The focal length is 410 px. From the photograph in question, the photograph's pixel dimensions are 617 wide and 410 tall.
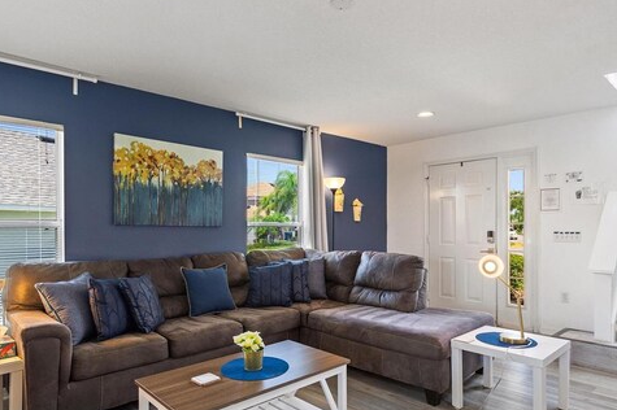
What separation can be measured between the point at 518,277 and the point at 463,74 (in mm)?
2740

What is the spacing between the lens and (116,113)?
139 inches

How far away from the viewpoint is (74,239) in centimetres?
326

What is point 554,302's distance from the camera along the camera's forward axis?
4471mm

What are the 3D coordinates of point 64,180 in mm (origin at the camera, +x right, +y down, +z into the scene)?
(-1931, -186, 3229)

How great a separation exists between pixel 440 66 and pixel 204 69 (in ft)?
5.91

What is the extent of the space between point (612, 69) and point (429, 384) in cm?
275

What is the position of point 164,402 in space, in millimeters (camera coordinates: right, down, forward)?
(-661, 909, 1835)

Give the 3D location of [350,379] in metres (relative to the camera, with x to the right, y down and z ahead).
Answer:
(0.34, 1.43, 3.28)

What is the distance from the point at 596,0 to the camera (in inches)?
88.2

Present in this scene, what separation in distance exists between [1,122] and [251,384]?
2652 millimetres

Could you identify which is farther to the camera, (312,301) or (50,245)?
(312,301)

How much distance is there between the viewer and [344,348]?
338cm

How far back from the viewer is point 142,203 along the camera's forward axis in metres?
3.62

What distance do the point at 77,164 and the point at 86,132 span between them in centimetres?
27

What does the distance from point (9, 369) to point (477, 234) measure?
4851 mm

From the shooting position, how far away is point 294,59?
2.99 meters

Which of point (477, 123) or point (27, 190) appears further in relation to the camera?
point (477, 123)

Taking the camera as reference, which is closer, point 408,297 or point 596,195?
point 408,297

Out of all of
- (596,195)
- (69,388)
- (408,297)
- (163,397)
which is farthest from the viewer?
(596,195)

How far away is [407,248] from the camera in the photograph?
19.3 feet

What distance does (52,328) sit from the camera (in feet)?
7.53

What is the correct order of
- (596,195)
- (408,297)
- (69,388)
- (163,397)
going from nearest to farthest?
(163,397)
(69,388)
(408,297)
(596,195)
